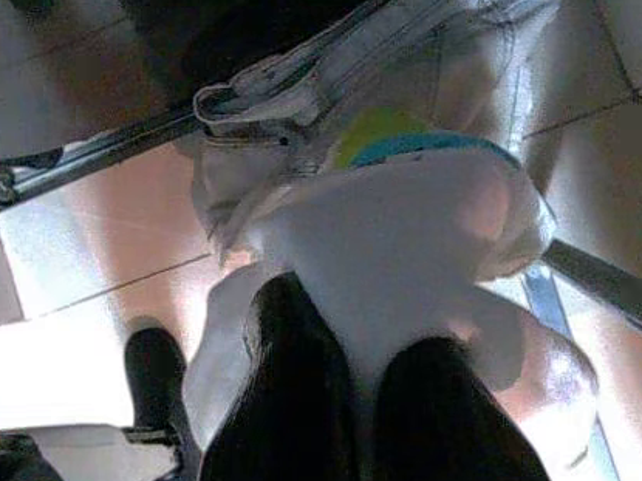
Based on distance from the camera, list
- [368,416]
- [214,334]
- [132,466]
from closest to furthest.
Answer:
1. [368,416]
2. [214,334]
3. [132,466]

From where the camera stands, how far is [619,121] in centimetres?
59.9

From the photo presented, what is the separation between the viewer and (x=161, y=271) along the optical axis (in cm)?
67.0

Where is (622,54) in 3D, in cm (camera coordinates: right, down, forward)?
(27.7, -17.0, 59.2)

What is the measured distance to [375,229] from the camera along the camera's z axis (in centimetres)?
9.8

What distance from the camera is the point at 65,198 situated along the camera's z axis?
27.29 inches

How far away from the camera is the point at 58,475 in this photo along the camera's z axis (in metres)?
0.366

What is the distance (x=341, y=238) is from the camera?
9.7 centimetres

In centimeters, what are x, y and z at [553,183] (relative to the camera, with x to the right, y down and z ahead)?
(22.1, -5.4, 60.9)

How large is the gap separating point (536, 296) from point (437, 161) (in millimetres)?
540

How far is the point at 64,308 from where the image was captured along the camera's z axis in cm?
69.0

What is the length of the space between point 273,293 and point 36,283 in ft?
2.251

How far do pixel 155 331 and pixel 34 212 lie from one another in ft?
0.653

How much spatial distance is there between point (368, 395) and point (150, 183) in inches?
24.90

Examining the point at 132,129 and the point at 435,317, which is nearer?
the point at 435,317

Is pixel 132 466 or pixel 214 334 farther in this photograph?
pixel 132 466

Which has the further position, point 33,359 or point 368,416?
point 33,359

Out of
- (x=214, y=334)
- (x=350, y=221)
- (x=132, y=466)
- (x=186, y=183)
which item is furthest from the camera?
(x=186, y=183)

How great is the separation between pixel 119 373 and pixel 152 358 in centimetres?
5.7

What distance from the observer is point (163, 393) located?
2.090ft

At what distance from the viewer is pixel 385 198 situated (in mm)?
104

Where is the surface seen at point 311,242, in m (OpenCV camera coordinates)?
(-0.002, 0.000, 0.097)

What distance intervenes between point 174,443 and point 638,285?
0.454 m
